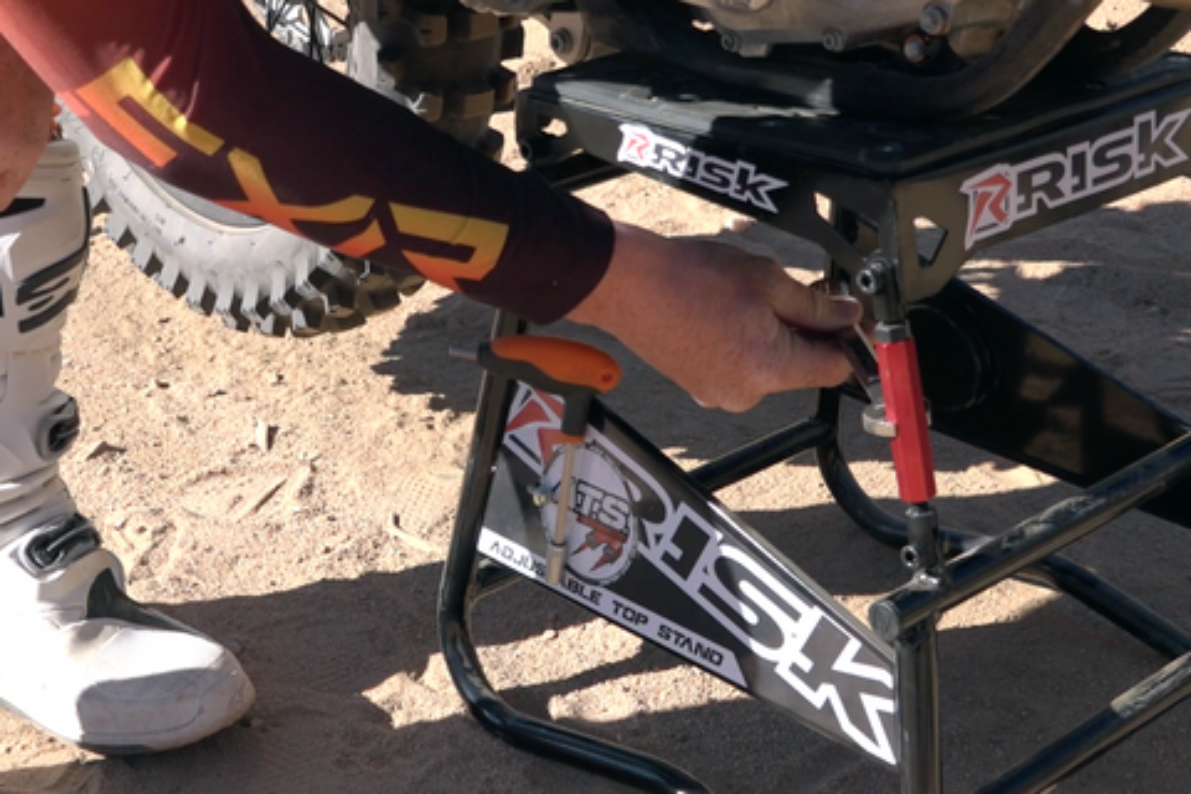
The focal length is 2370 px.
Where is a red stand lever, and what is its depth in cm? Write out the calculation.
Pixel: (906, 420)
Edges: (896, 341), (919, 502)
Size in pixels = √((919 - 896)² + (502 - 341)²) = 163 px
Real size ≈ 10.0 cm
Distance from the camera = focal length × real size / size in pixels = 2370 × 10.0 / 163 = 145.4 cm
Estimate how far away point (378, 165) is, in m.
1.384
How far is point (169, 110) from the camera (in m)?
1.322
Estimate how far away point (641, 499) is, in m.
1.668
